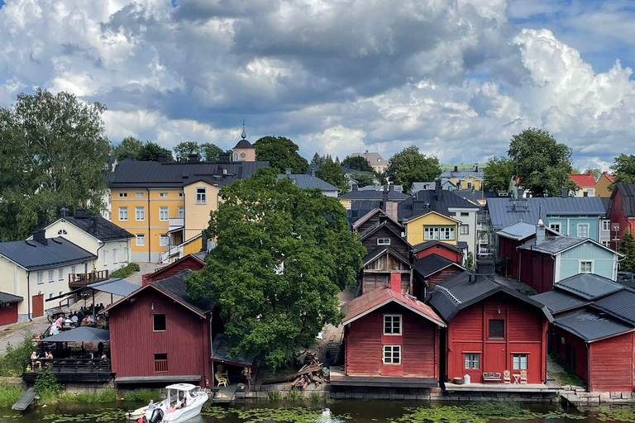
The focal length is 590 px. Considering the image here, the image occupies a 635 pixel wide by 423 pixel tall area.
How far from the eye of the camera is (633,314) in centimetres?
2550

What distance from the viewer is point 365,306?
26.1 metres

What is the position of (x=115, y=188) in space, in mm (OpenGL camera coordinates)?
(-18362, 2065, -53625)

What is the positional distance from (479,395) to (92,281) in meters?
27.1

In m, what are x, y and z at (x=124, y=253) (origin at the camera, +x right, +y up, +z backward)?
(-15.99, -3.46, -48.91)

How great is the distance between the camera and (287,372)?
26.8 m

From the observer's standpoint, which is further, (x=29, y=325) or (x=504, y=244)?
(x=504, y=244)

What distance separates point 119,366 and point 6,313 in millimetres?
13130

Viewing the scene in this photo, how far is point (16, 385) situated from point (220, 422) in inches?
393

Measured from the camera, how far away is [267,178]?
94.8 feet

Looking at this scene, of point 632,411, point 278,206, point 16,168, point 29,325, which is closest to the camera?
point 632,411

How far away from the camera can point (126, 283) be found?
30.8 m

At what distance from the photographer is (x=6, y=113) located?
153 ft

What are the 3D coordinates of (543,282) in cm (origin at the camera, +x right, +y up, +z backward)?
(1469, -459, -3834)

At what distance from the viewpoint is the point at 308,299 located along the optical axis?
83.6 feet

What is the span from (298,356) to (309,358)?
123 centimetres

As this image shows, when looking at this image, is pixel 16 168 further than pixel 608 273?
Yes

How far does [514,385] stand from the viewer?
82.2 feet

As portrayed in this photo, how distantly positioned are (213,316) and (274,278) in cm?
459

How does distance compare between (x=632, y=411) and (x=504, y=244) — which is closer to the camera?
(x=632, y=411)

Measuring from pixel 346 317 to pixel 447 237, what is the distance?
2700 centimetres

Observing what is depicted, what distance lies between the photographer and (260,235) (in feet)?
85.1

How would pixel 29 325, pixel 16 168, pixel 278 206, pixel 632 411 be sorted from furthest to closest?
pixel 16 168
pixel 29 325
pixel 278 206
pixel 632 411
